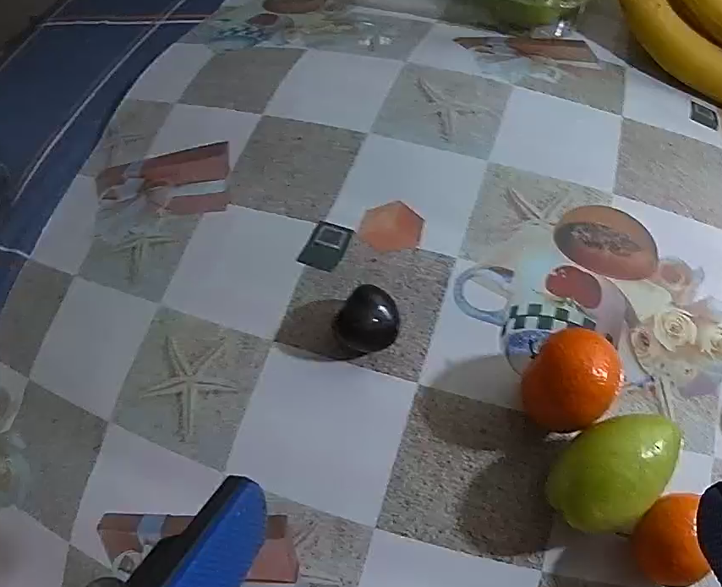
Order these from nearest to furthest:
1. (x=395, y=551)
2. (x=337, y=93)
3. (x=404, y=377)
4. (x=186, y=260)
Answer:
1. (x=395, y=551)
2. (x=404, y=377)
3. (x=186, y=260)
4. (x=337, y=93)

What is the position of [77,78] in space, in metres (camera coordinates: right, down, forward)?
(-0.244, -0.176, 0.360)

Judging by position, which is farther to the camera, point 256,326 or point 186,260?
point 186,260

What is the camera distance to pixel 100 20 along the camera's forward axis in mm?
404

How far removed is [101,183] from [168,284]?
0.330ft

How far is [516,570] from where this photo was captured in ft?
0.558

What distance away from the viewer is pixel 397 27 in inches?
12.67

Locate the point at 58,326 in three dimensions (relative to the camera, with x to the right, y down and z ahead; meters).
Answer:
(-0.167, 0.015, 0.249)

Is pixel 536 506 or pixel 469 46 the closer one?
pixel 536 506

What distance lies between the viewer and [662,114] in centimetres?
26.2

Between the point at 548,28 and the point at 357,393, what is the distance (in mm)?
279

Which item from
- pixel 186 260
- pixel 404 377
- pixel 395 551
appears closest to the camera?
pixel 395 551

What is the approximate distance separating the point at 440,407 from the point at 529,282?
71 millimetres

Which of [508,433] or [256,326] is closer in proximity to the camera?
[508,433]

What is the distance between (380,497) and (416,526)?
18mm

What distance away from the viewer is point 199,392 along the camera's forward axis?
0.221m

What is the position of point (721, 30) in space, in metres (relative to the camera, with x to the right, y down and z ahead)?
(0.214, -0.175, 0.238)

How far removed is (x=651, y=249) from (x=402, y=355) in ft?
0.435

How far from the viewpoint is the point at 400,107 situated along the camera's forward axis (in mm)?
280

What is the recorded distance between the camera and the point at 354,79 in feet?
0.967

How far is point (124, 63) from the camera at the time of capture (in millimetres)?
355

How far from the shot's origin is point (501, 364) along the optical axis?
209 millimetres

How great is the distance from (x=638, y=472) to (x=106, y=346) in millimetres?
241
